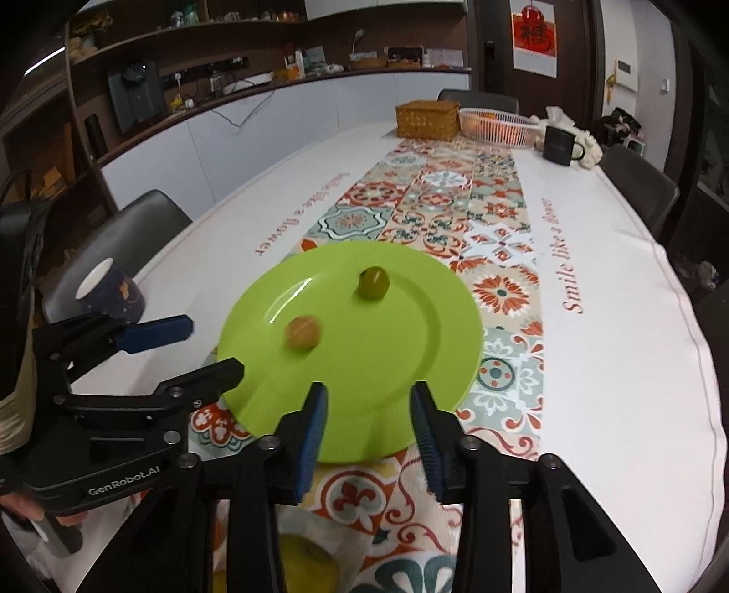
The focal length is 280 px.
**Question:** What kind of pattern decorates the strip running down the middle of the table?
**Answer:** It has a patchwork of ornate tile-like squares with floral and scroll designs.

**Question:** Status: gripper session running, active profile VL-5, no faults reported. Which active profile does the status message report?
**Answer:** The active profile is VL-5.

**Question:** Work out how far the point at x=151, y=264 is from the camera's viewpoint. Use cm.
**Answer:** 37.4

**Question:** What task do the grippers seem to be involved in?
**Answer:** Handling small fruits around a plate

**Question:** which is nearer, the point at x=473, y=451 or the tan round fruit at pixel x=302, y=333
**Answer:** point at x=473, y=451

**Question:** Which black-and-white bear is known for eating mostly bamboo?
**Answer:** The giant panda

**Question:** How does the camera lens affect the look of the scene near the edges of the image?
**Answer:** The wide-angle lens makes the scene look curved and distorted, with dark corners.

